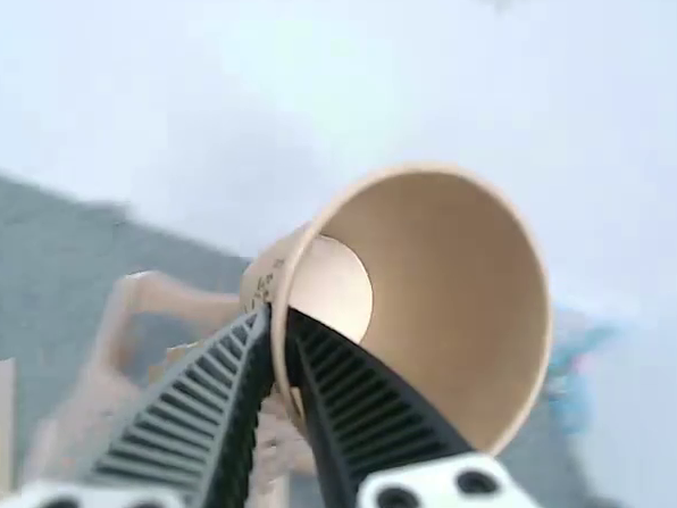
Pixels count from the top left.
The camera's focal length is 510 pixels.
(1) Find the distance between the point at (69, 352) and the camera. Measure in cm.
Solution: 41.7 cm
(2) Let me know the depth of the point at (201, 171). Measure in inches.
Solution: 18.2 in
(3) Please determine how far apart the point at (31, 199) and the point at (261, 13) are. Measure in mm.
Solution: 279 mm
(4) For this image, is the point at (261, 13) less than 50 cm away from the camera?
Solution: yes
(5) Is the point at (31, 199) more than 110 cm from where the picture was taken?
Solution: no
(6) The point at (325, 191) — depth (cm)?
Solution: 49.8 cm
